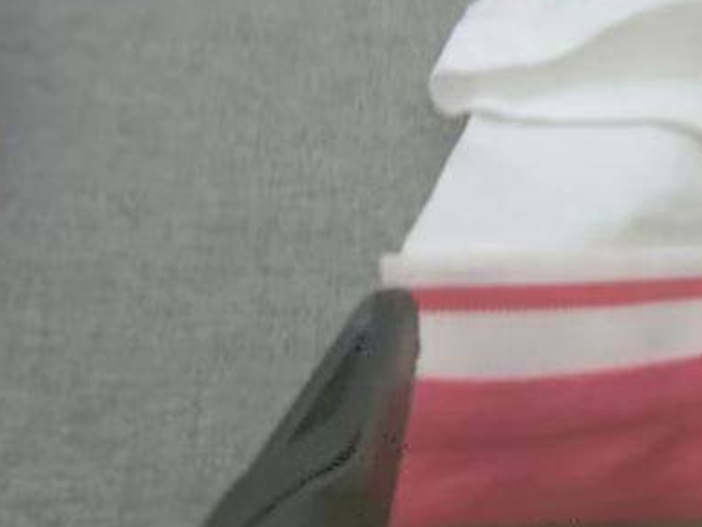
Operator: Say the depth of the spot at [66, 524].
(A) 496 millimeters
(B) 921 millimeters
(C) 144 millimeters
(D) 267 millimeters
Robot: C
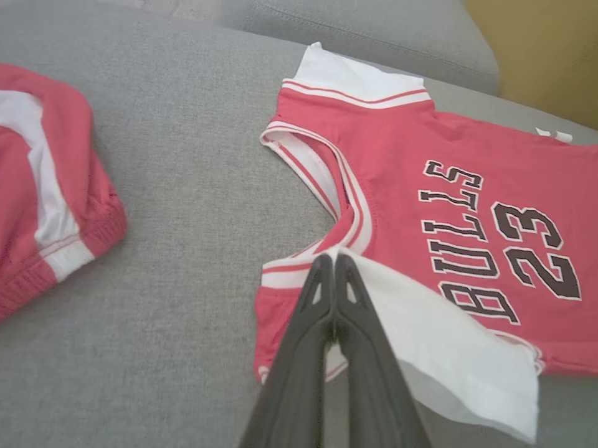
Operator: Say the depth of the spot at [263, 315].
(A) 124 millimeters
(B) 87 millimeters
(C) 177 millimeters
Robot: C
